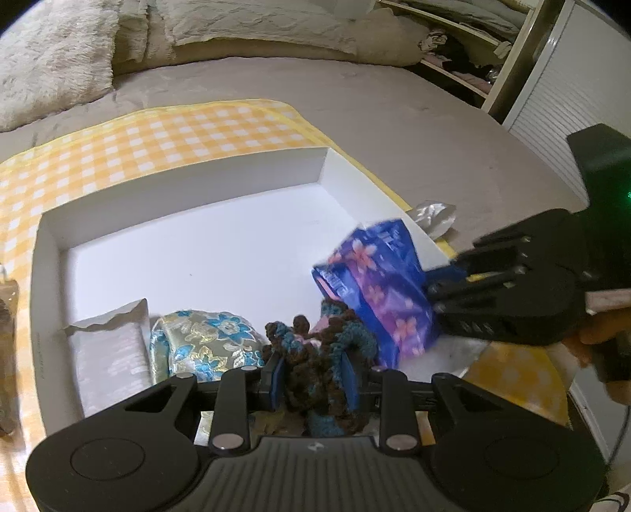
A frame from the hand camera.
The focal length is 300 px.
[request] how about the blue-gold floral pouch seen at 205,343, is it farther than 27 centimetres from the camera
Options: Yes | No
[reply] No
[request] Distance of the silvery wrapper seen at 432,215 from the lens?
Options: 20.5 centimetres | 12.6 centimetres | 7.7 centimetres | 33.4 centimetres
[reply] 33.4 centimetres
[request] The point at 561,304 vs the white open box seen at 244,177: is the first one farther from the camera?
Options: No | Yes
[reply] No
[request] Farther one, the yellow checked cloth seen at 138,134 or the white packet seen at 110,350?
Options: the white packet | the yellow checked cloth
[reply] the yellow checked cloth
